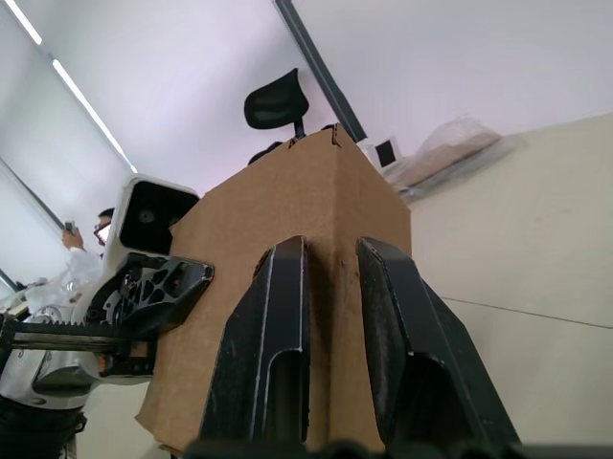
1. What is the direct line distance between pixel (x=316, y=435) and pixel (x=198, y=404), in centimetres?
6.1 centimetres
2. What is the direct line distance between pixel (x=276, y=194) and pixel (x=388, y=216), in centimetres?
4.2 centimetres
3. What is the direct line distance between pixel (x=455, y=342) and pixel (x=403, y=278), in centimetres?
1.5 centimetres
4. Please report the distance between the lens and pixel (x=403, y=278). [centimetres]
7.3 centimetres
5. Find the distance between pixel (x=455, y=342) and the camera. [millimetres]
63 millimetres
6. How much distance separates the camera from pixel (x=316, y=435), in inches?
3.2 inches
